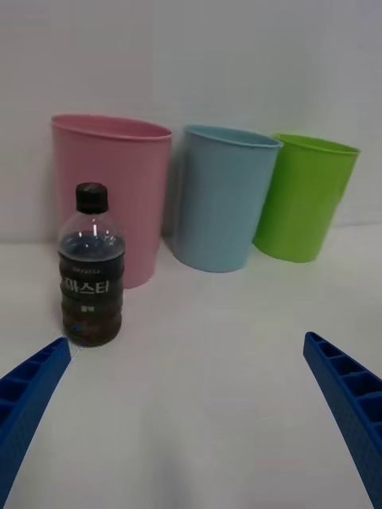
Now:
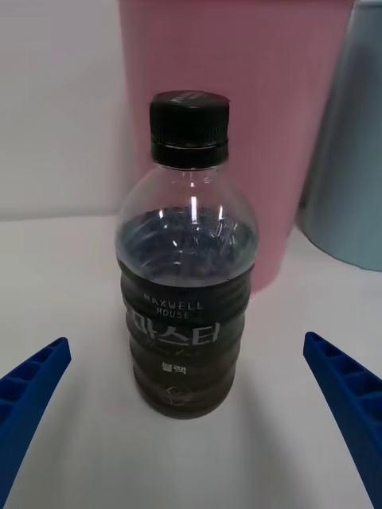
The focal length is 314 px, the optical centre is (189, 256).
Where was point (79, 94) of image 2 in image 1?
[14, 161]
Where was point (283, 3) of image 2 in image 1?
[133, 143]
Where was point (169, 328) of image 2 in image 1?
[85, 283]
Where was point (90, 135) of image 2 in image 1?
[20, 188]
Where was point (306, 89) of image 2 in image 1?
[151, 175]
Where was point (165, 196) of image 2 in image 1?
[82, 225]
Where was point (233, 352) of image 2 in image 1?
[118, 302]
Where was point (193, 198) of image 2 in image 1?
[94, 225]
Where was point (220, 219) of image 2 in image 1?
[106, 234]
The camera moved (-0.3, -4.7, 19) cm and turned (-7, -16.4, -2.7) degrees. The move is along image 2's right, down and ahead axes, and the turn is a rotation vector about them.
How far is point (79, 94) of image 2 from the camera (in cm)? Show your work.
Same point in image 1: (14, 161)
Lens distortion: small
Without the rotation = (14, 161) rotated by (7, 16.4, 2.7) degrees = (118, 124)
Disparity in x = 118 - 79 = 39 px
Pixels from centre = 118 - 189 = -71 px
Depth = (focal length * move right - pixels from centre * move ahead) / disparity = (314 * (-0.3) - (-71) * 19) / 39 = (-94.2 - (-1349)) / 39 = 1254.8 / 39 = 32.2 cm
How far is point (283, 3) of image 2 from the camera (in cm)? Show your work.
Same point in image 1: (133, 143)
Lens distortion: small
Without the rotation = (133, 143) rotated by (7, 16.4, 2.7) degrees = (230, 98)
Disparity in y = 98 - 3 = 95 px
Pixels from centre = 98 - 256 = -158 px
Depth = (focal length * move down - pixels from centre * move ahead) / disparity = (314 * (-4.7) - (-158) * 19) / 95 = (-1475.8 - (-3002)) / 95 = 1526.2 / 95 = 16.1 cm
